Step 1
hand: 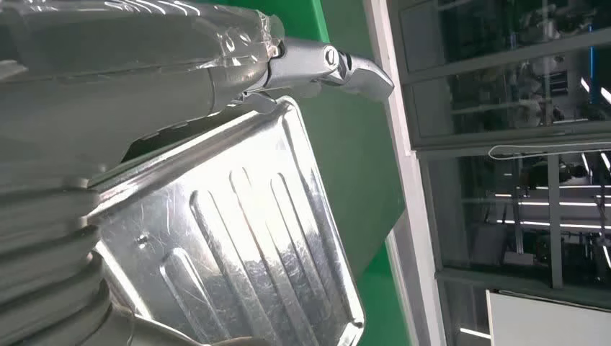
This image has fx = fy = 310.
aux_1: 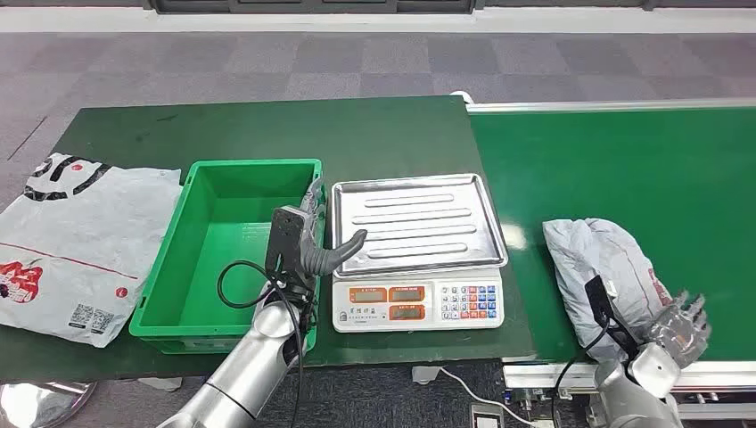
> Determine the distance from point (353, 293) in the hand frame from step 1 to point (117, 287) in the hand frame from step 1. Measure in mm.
285
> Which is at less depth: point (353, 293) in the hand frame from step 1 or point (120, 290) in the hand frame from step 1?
point (120, 290) in the hand frame from step 1
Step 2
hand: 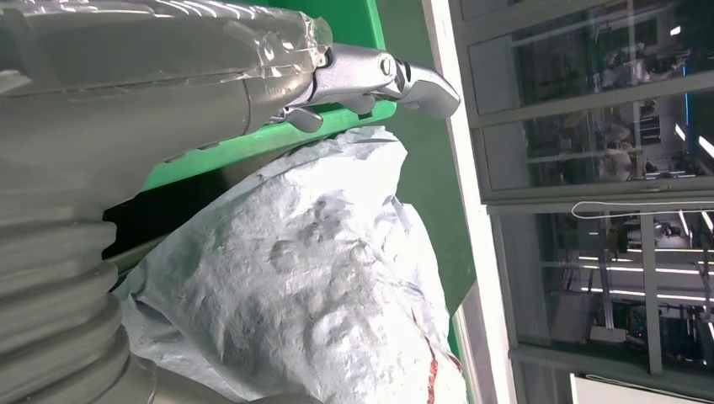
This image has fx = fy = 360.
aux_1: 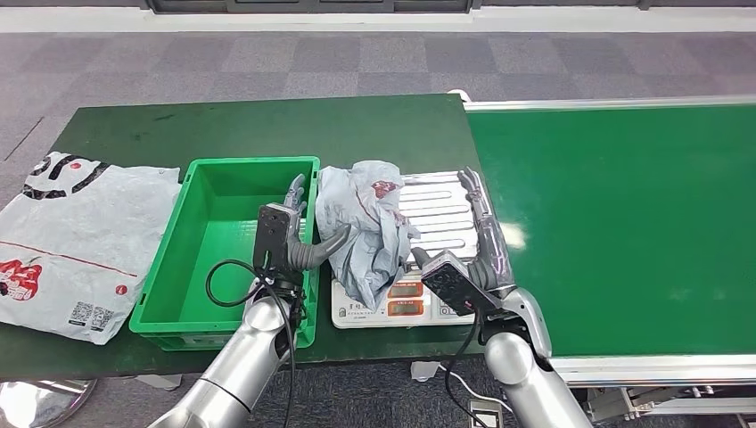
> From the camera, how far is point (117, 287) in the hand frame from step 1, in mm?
172
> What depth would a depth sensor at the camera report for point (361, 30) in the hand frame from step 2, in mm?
334
